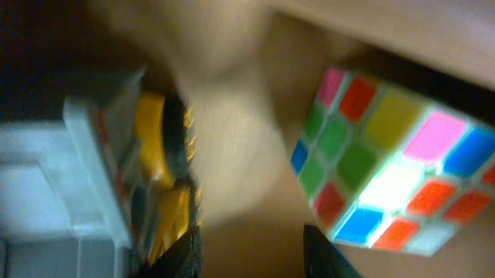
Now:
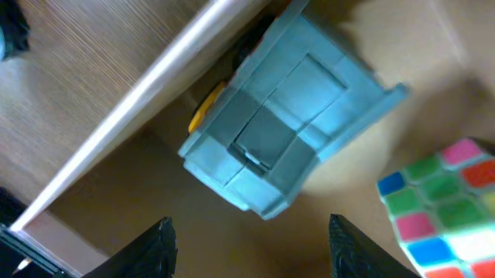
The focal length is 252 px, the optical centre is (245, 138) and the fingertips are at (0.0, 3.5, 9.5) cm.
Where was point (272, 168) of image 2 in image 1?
out of view
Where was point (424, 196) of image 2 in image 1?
[324, 159]
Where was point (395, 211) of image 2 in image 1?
[311, 191]
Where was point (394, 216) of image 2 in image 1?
[312, 199]
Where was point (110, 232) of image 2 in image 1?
out of view
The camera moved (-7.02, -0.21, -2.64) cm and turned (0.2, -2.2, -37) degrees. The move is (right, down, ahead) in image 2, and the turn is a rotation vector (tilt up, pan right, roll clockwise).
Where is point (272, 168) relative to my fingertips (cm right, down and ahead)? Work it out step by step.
In image 1: out of view, so can't triangulate
Depth ≈ 9.3 cm
Right of the camera = (x - centre x) * depth / focal length = (272 - 245) * 9.3 / 252 = 1.0 cm
Down from the camera = (y - centre y) * depth / focal length = (168 - 138) * 9.3 / 252 = 1.1 cm
Offset = (right, down, depth) - fingertips = (1.0, 1.1, 9.3) - (0.0, 3.5, 9.5) = (1.0, -2.4, -0.2) cm
Between the fingers? no
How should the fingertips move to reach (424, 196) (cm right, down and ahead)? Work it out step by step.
In image 1: (324, 159)
Lens distortion: small
Corrected for the turn = (324, 159) rotated by (-0.2, 2.2, 37) degrees = (305, 207)
Parallax in x = 305 - 424 = -119 px
Pixels from centre = 305 - 245 = 60 px
Depth = (focal length * move right - pixels from centre * move ahead) / parallax = (252 * (-7.02) - 60 * (-2.64)) / (-119) = (-1769.04 - (-158.4)) / (-119) = -1610.64 / (-119) = 13.5 cm
Right of the camera = (x - centre x) * depth / focal length = (424 - 245) * 13.5 / 252 = 9.6 cm
Down from the camera = (y - centre y) * depth / focal length = (196 - 138) * 13.5 / 252 = 3.1 cm
Offset = (right, down, depth) - fingertips = (9.6, 3.1, 13.5) - (0.0, 3.5, 9.5) = (9.6, -0.4, 4.0) cm
Between the fingers? no
